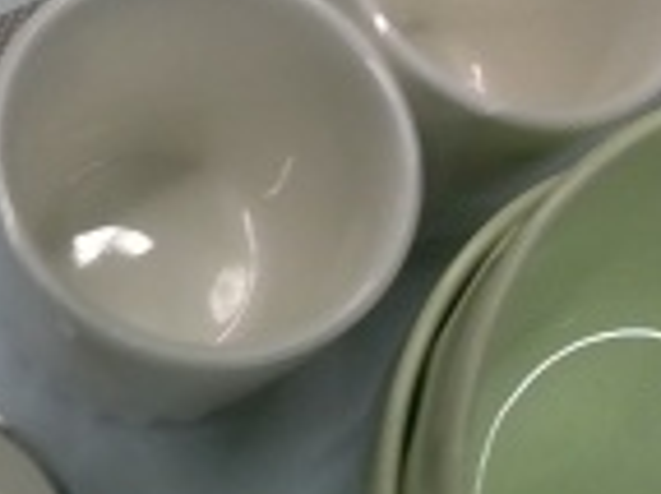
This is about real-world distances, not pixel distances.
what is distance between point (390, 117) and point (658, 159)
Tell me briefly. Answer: I'd say 38 mm.
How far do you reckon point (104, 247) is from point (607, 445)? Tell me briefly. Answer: I get 99 mm.
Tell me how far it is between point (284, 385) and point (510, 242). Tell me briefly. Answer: Straight line: 88 mm.
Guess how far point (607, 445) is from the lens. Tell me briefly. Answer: Approximately 184 mm.
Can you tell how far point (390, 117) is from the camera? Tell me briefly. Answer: The camera is 150 mm from point (390, 117).
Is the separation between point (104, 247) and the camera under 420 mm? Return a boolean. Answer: True
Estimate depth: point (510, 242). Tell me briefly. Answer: That's 124 mm.
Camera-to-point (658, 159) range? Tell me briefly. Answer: I'd estimate 146 mm.
